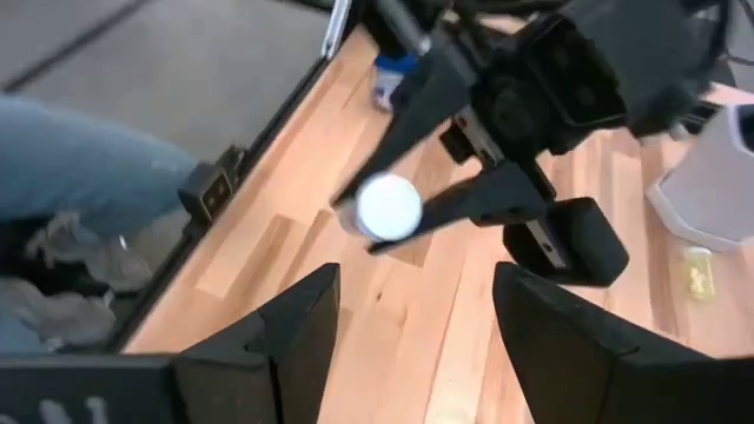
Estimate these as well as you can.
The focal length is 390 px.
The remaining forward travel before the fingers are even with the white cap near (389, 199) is 0.049m.
